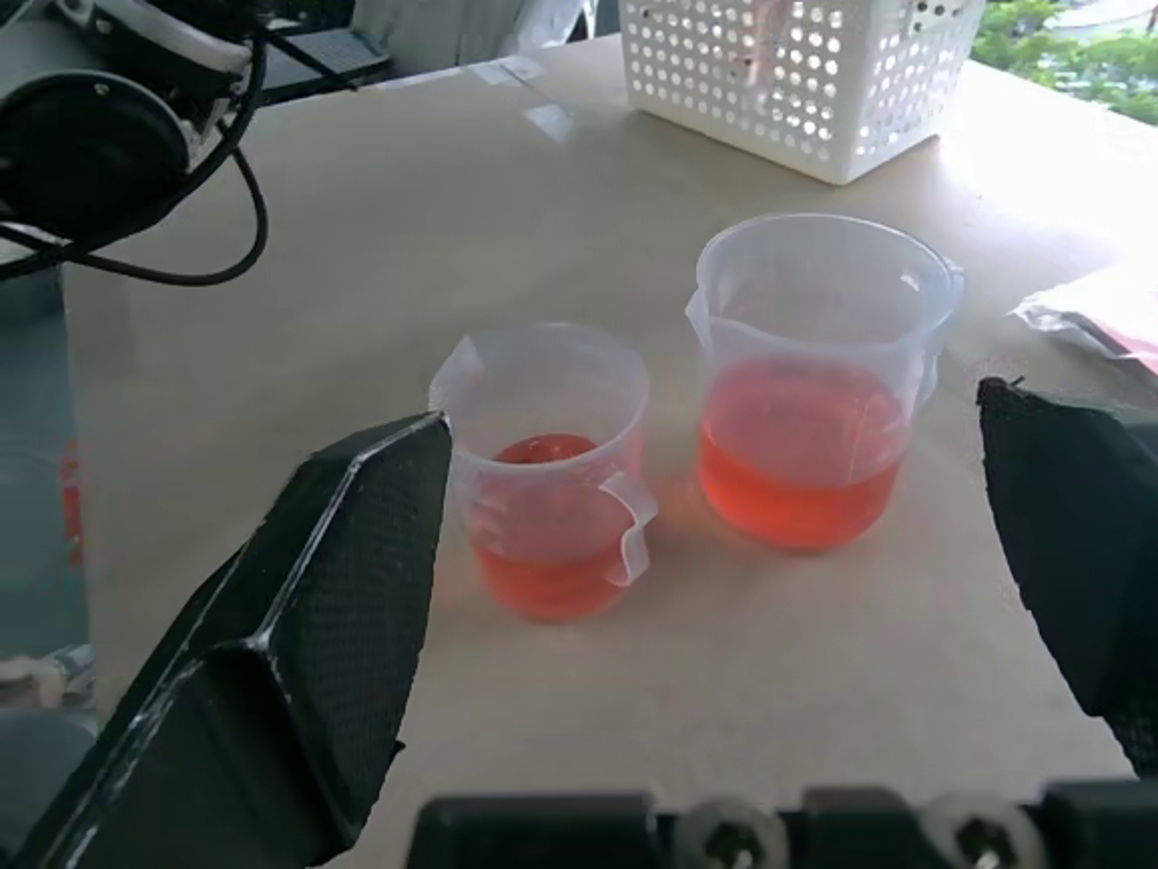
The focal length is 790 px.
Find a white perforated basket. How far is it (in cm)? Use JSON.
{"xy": [823, 85], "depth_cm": 50.3}
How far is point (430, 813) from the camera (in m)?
0.05
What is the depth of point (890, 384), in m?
0.28
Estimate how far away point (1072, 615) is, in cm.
7.8
